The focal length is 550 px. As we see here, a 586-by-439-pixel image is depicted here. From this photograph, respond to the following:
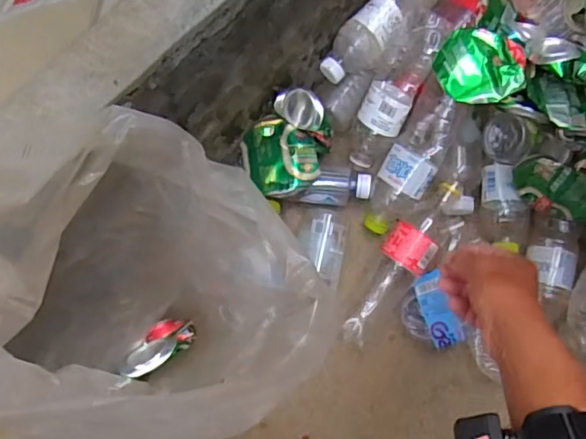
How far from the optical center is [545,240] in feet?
2.31

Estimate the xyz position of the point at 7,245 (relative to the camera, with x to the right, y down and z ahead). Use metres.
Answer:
(-0.199, 0.019, 0.404)

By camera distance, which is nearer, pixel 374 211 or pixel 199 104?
pixel 199 104

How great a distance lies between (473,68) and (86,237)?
1.534ft

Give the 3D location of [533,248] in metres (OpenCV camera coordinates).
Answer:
(0.312, 0.038, 0.688)

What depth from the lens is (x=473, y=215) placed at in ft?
2.42

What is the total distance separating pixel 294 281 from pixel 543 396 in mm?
209

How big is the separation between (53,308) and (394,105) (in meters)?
0.45

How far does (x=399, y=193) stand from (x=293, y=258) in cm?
27.7

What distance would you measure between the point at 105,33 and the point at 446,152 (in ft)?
1.41

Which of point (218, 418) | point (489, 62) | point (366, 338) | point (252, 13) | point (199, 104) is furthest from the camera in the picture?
point (366, 338)

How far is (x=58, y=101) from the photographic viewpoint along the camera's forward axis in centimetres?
44.5

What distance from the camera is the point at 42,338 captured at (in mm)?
584

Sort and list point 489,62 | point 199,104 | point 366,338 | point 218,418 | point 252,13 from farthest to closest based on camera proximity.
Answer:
point 366,338 → point 489,62 → point 199,104 → point 252,13 → point 218,418

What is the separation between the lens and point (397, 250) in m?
0.66

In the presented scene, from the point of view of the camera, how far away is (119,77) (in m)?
0.45

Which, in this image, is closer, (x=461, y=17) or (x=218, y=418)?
(x=218, y=418)

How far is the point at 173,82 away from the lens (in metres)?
0.50

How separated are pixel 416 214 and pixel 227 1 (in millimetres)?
353

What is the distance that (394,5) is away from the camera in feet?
2.22

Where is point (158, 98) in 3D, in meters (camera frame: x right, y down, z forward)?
(-0.118, -0.106, 0.498)

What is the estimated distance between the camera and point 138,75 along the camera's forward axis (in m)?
0.45

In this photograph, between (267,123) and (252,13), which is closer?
(252,13)
